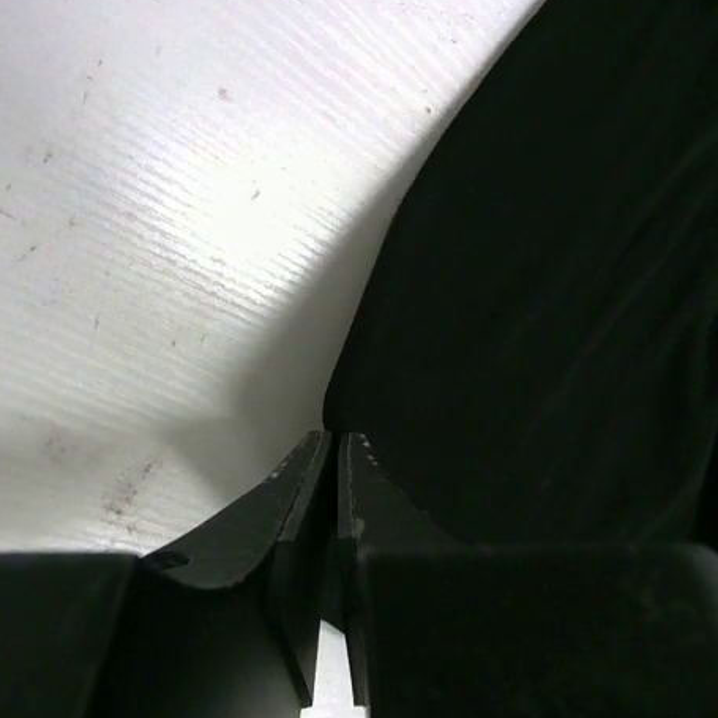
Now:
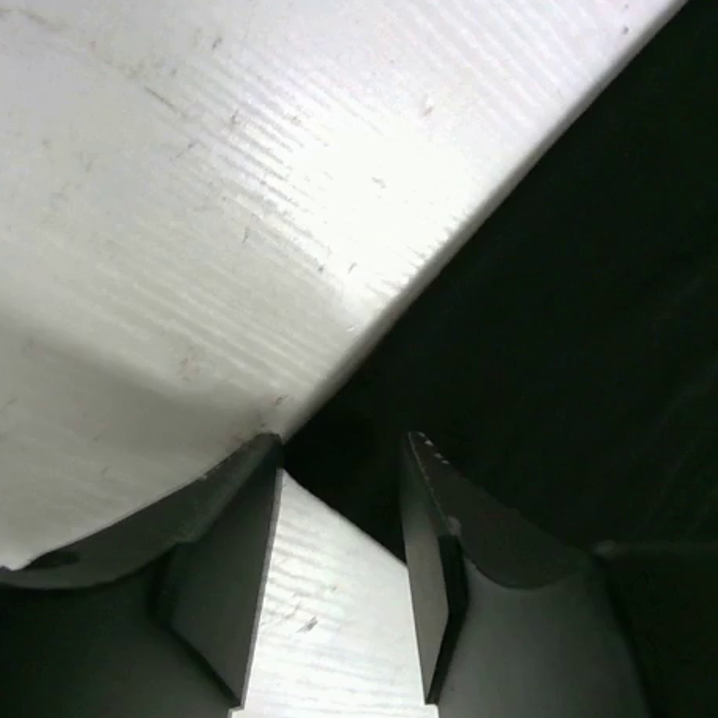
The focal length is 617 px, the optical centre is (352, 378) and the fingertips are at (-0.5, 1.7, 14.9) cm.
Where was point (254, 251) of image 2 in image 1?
[105, 334]
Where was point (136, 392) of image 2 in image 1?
[4, 475]
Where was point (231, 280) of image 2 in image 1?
[87, 362]
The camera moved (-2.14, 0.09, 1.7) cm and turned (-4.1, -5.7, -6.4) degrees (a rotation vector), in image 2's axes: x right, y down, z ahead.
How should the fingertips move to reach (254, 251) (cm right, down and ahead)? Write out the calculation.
Same point in image 1: (105, 334)
Lens distortion: small
Without the rotation = (105, 334) rotated by (4.1, 5.7, 6.4) degrees = (180, 268)
Disparity in x = 180 - 254 = -74 px
Pixels from centre = 180 - 352 = -172 px
Depth = (focal length × move right - pixels from centre × move ahead) / disparity = (617 × (-2.14) - (-172) × 1.7) / (-74) = (-1320.38 - (-292.4)) / (-74) = -1027.98 / (-74) = 13.9 cm
Right of the camera = (x - centre x) × depth / focal length = (254 - 352) × 13.9 / 617 = -2.2 cm
Down from the camera = (y - centre y) × depth / focal length = (251 - 378) × 13.9 / 617 = -2.9 cm
From the fingertips = (right, down, depth) - fingertips = (-2.2, -2.9, 13.9) - (-0.5, 1.7, 14.9) = (-1.7, -4.6, -1.0) cm
Between the fingers? no
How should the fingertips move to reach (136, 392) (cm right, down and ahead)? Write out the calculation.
Same point in image 1: (4, 475)
Lens distortion: small
Without the rotation = (4, 475) rotated by (4.1, 5.7, 6.4) degrees = (77, 393)
Disparity in x = 77 - 136 = -59 px
Pixels from centre = 77 - 352 = -275 px
Depth = (focal length × move right - pixels from centre × move ahead) / disparity = (617 × (-2.14) - (-275) × 1.7) / (-59) = (-1320.38 - (-467.5)) / (-59) = -852.88 / (-59) = 14.5 cm
Right of the camera = (x - centre x) × depth / focal length = (136 - 352) × 14.5 / 617 = -5.1 cm
Down from the camera = (y - centre y) × depth / focal length = (392 - 378) × 14.5 / 617 = 0.3 cm
From the fingertips = (right, down, depth) - fingertips = (-5.1, 0.3, 14.5) - (-0.5, 1.7, 14.9) = (-4.6, -1.4, -0.4) cm
Between the fingers? maybe
